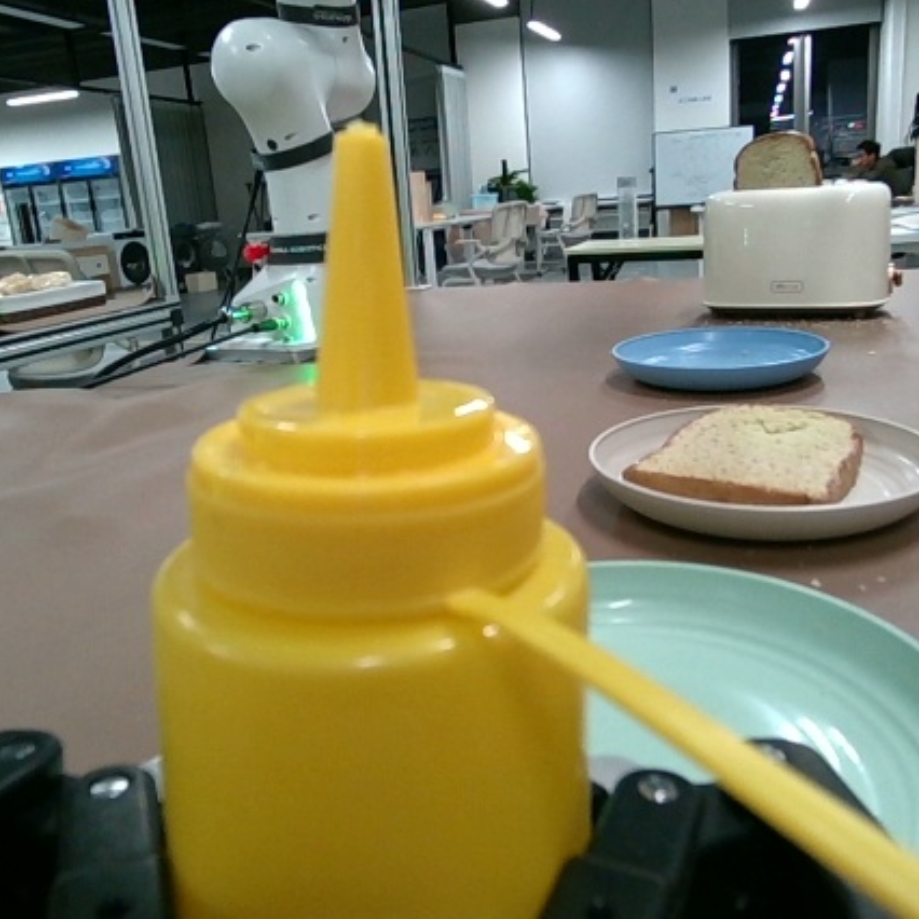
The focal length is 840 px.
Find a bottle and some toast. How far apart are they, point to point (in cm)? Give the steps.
Bottle: at (374, 758), depth ≈ 8.1 cm
Toast: at (743, 454), depth ≈ 49.3 cm
Gap in the image plane ≈ 16.9 cm
Depth gap = 49.3 - 8.1 = 41.2 cm
Total distance = sqrt(gap in the image plane^2 + depth gap^2) = sqrt(16.9^2 + 41.2^2) = 44.5 cm
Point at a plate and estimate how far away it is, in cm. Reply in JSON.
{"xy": [777, 659], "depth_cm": 30.3}
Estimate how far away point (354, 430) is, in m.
0.084
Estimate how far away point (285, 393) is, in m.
0.094
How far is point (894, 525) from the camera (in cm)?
43.1
